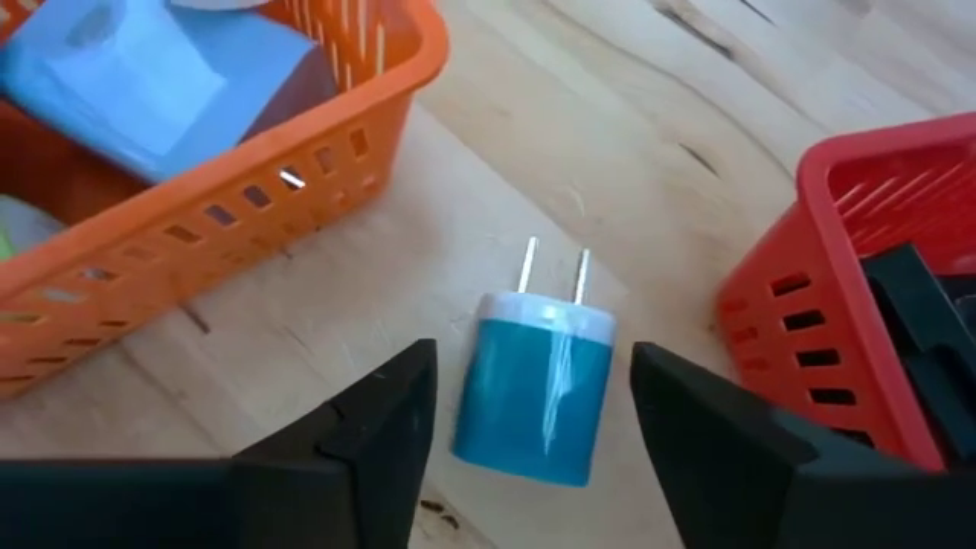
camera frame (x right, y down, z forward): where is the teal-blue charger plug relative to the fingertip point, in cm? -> (0.0, 0.7, -0.3)
